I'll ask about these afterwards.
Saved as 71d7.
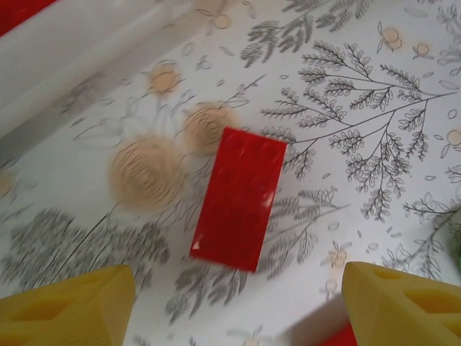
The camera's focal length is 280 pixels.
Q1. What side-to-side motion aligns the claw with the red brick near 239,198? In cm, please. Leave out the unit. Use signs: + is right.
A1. +0.1

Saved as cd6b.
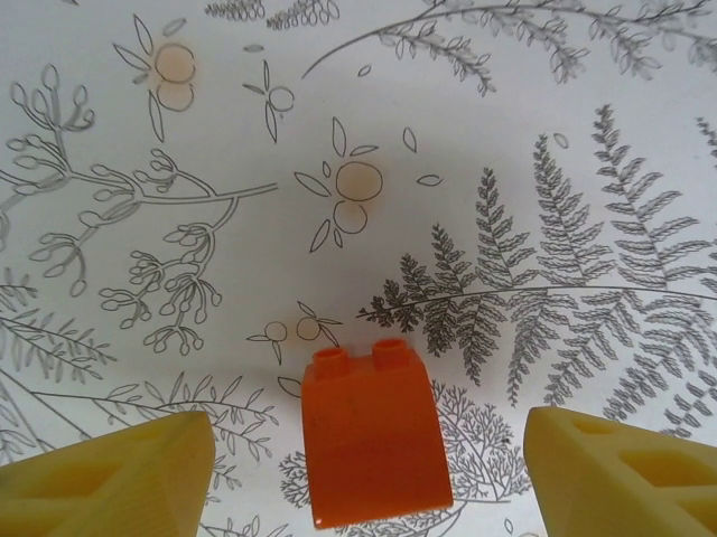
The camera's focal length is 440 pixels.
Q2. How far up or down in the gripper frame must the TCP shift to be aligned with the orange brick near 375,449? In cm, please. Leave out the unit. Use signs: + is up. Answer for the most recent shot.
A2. -0.8

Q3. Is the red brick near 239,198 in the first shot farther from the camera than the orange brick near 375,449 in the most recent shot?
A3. yes

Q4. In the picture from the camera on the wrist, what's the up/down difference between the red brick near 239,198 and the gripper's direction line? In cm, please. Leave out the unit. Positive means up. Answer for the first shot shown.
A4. +0.4

